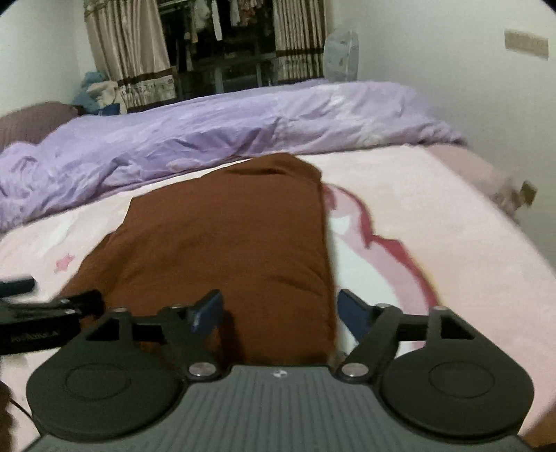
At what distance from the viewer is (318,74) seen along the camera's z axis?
7.303 ft

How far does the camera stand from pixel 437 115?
767 millimetres

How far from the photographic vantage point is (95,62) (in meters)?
1.798

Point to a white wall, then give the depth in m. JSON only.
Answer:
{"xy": [452, 70], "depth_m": 0.955}

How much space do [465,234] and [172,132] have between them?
2.444ft

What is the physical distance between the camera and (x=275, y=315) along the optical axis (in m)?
0.161

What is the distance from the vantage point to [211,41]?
95.12 inches

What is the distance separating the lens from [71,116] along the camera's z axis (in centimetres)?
152.0

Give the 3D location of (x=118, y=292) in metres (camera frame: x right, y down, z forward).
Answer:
(-0.121, 0.045, 0.165)

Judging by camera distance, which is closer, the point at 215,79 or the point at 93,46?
the point at 93,46

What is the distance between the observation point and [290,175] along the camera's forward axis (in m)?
0.352

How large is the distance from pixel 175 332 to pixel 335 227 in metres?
0.317

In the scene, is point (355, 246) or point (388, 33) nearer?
point (355, 246)

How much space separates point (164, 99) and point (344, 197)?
7.646ft

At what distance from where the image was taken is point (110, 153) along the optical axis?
2.262ft

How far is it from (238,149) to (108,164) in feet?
1.174

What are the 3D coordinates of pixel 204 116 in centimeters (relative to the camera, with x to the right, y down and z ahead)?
(-23.4, -36.1, 73.1)

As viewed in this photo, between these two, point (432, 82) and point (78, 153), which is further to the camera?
point (432, 82)
